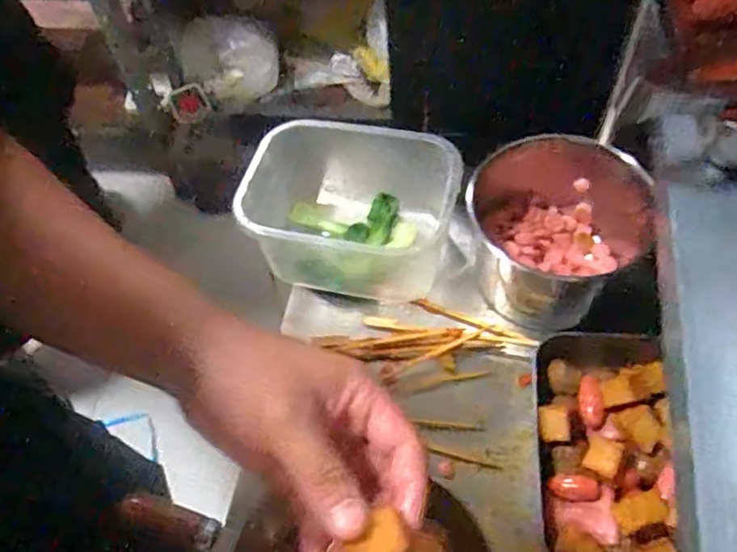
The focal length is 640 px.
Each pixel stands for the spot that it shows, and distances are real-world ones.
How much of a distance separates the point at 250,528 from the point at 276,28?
136.5cm

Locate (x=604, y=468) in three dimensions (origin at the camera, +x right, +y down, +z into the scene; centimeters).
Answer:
(18.0, 14.7, 49.1)

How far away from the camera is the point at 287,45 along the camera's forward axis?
1.605 metres

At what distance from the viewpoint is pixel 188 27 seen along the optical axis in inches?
59.07

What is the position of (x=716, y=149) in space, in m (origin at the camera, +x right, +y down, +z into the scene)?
(0.193, -0.070, 0.357)

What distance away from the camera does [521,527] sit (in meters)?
0.503

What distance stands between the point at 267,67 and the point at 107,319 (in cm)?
140.1

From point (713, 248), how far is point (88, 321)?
32.5 centimetres

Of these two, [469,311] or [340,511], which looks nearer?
[340,511]

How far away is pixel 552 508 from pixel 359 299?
0.817 feet

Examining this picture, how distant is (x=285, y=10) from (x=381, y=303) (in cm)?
111.8

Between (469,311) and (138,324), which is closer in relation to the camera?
(138,324)

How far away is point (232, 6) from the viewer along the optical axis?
1.510m

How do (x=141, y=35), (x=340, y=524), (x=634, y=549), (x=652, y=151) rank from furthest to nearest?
(x=141, y=35) > (x=652, y=151) > (x=634, y=549) > (x=340, y=524)

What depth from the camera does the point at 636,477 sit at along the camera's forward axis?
494mm

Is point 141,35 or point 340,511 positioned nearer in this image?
point 340,511

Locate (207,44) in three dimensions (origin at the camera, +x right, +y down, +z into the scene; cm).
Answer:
(-38.4, -55.1, 153.4)

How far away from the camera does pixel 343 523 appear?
267 mm

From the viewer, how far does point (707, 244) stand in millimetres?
327

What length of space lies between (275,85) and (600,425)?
4.396ft

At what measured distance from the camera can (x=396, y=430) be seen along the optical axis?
30.1 centimetres

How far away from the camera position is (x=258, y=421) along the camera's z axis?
0.284m

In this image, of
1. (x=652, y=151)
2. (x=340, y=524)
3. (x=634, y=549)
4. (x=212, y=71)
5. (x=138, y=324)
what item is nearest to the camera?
(x=340, y=524)
